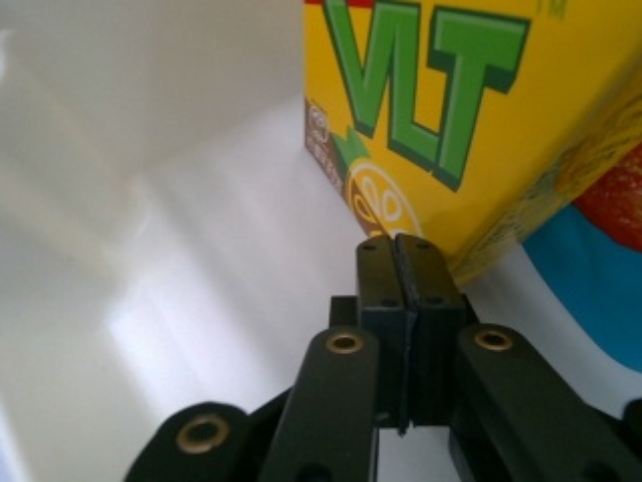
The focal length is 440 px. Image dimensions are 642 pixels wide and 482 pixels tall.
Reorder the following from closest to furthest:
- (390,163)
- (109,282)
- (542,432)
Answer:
(542,432) < (390,163) < (109,282)

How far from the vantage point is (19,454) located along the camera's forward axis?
0.110 metres

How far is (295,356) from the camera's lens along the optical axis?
11.9 cm

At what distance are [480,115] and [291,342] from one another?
0.262 feet

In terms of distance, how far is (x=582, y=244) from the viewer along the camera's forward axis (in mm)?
108

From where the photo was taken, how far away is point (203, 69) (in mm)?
118

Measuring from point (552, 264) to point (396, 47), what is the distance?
0.083 meters

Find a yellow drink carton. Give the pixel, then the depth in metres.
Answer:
(494, 111), 0.061 metres

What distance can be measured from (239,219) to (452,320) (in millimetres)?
80

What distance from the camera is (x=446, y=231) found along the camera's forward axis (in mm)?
76

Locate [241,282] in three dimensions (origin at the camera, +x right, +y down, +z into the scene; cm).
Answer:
(-2.2, 1.2, 12.6)

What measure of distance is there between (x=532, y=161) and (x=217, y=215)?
9.6 cm

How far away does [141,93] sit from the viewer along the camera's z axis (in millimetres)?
114

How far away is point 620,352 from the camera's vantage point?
115mm

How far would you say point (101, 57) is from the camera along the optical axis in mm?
101

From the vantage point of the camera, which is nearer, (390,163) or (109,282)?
(390,163)

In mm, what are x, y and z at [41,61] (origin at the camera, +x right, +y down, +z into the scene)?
(-57, -37, 93)

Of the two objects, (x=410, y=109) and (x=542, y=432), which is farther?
(x=410, y=109)
